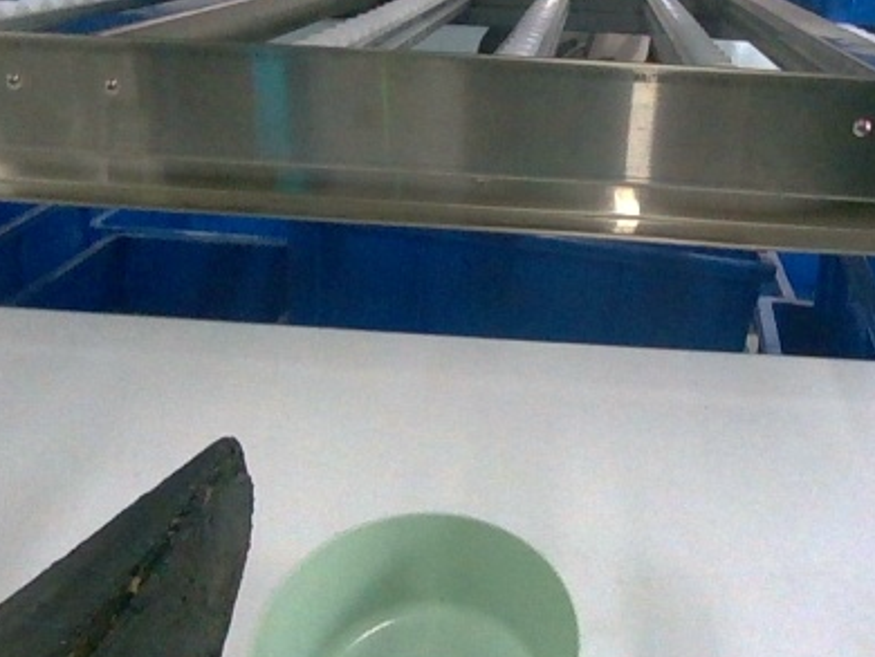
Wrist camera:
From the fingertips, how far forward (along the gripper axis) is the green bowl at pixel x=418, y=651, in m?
0.162 metres or so.
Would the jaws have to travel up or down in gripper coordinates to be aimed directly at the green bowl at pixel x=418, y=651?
It's down in the gripper's frame.
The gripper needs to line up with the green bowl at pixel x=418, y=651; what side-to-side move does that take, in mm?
Best guess: 62 millimetres left.
